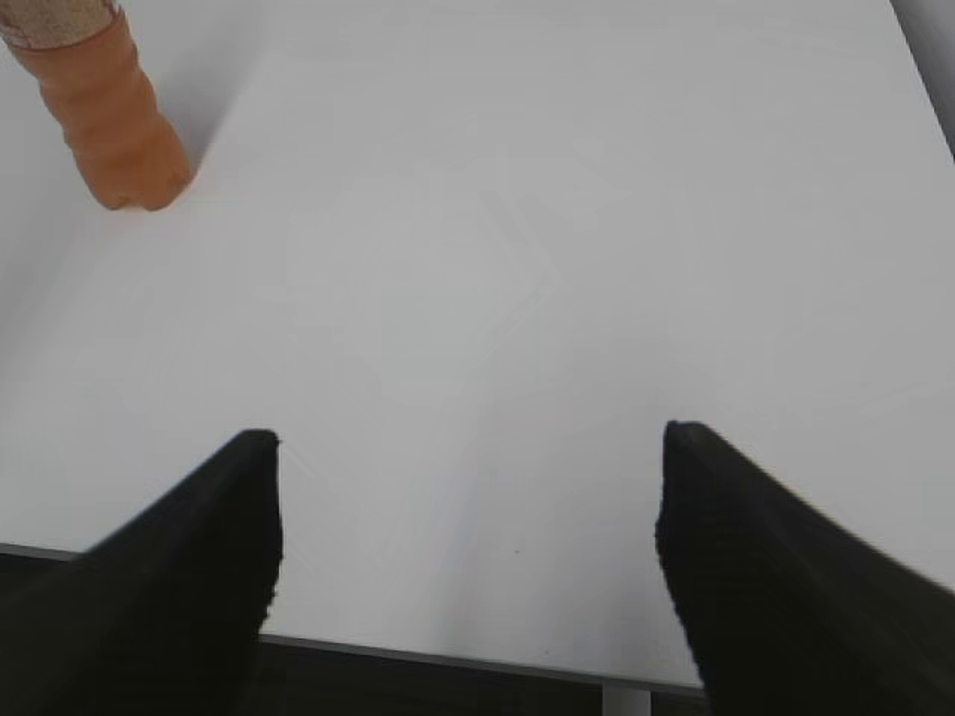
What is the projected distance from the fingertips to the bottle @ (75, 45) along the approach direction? About 30.6 cm, forward only.
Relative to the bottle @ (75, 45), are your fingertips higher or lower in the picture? The fingertips are lower in the picture.
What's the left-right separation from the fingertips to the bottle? About 19.6 cm left.
